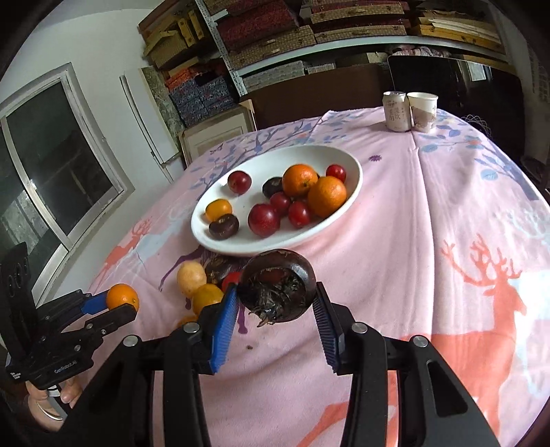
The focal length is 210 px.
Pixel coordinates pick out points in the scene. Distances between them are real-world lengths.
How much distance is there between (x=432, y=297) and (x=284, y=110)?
1.29m

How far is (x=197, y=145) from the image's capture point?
139.7 centimetres

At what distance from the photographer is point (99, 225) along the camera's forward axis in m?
0.97

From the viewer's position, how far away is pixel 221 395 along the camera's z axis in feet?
0.45

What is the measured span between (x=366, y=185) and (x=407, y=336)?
21.2 centimetres

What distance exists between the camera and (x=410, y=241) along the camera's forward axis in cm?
18.6

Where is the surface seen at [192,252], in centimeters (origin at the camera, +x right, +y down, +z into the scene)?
(-12.7, 2.7, 30.4)

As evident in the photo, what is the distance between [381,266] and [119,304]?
0.819 ft

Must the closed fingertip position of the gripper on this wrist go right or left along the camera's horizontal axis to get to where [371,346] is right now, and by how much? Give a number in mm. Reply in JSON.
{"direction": "right", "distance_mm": 34}

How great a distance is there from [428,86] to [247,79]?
42.85 inches

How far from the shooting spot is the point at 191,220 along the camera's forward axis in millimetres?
296

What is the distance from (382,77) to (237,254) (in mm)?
1219

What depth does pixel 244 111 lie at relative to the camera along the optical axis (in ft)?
3.82

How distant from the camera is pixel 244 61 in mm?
967

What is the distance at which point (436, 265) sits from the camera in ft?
0.51

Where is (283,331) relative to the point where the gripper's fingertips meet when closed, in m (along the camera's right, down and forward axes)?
(0.005, 0.048, 0.042)

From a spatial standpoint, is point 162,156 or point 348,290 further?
point 162,156

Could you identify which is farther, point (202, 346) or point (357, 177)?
point (357, 177)

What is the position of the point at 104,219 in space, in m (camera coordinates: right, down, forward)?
(-1.074, -0.094, 1.000)

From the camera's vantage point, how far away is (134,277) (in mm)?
310

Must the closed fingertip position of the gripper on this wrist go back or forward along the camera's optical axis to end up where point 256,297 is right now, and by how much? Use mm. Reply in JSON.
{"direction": "back", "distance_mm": 27}

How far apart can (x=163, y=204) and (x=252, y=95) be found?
104.5 centimetres

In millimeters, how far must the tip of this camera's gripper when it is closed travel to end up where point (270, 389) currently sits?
83

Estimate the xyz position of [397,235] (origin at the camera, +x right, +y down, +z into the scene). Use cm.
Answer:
(12.8, 0.0, 19.9)

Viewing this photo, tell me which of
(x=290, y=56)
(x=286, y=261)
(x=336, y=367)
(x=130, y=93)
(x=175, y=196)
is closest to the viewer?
(x=336, y=367)

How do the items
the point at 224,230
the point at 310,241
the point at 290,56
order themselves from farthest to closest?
the point at 290,56
the point at 224,230
the point at 310,241

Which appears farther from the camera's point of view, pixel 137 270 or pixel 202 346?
pixel 137 270
